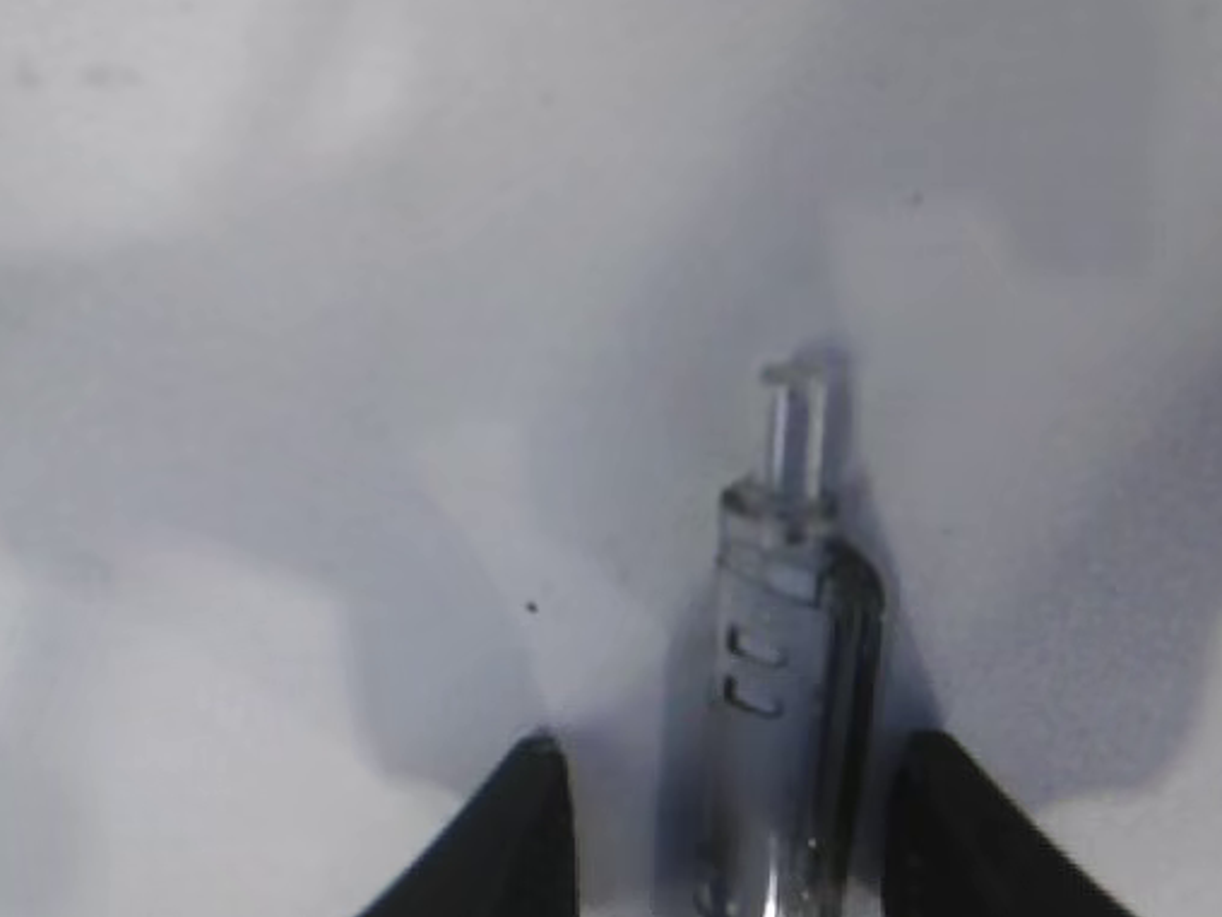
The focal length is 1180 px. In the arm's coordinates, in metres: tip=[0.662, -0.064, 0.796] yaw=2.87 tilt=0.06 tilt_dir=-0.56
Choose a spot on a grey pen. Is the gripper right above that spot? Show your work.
Grey pen: at (797, 598)
Where the gripper would land: (723, 770)
Offset right in the picture ~ 0.007 m
Offset up in the picture ~ 0.024 m
Picture right, in the arm's axes = (cos(yaw), sin(yaw)) = (cos(2.87), sin(2.87)) = (-0.963, 0.268)
Picture up, in the arm's axes = (-sin(yaw), cos(yaw)) = (-0.268, -0.963)
Move = offset right * picture right + offset up * picture up = 0.007 * (-0.963, 0.268) + 0.024 * (-0.268, -0.963) = (-0.013, -0.021) m
Goal = tip + move = (0.662, -0.064) + (-0.013, -0.021) = (0.649, -0.085) m
Distance to move = sqrt((-0.013)**2 + (-0.021)**2) = 0.025 m
Lined up (within 0.02 m)? 0.025 >= 0.02, so no
